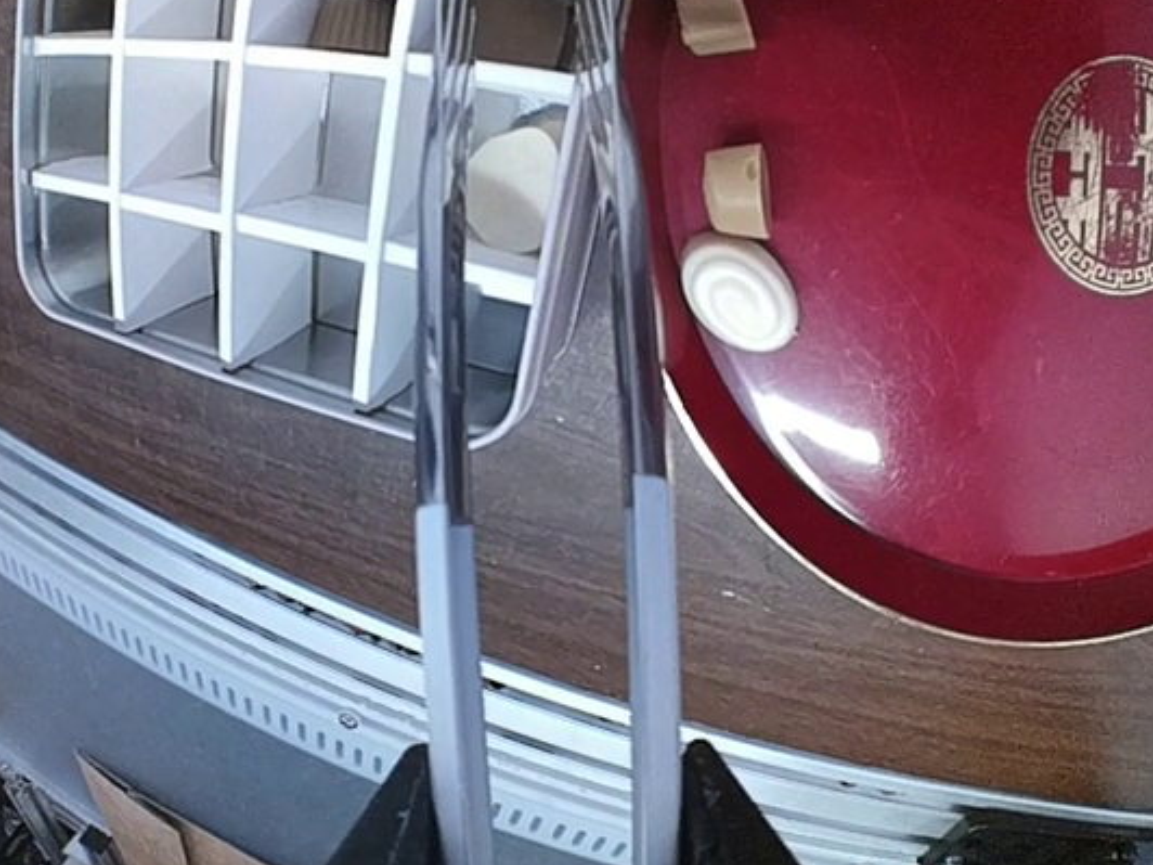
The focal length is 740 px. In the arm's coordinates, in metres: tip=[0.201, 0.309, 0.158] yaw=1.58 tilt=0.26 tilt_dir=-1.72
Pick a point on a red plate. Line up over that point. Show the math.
Red plate: at (982, 92)
Where the gripper would land: (677, 388)
Error right in the picture: about 0.084 m
Error up in the picture: about 0.094 m
Picture right, in the arm's axes = (cos(yaw), sin(yaw)) = (cos(1.58), sin(1.58)) = (-0.009, 1.000)
Picture up, in the arm's axes = (-sin(yaw), cos(yaw)) = (-1.000, -0.009)
Move = error right * picture right + error up * picture up = 0.084 * (-0.009, 1.000) + 0.094 * (-1.000, -0.009) = (-0.095, 0.083) m
Target = tip + move = (0.201, 0.309) + (-0.095, 0.083) = (0.106, 0.392) m
Distance to move = sqrt((-0.095)^2 + 0.083^2) = 0.126 m
Lined up already (within 0.02 m)? 0.126 >= 0.02, so no
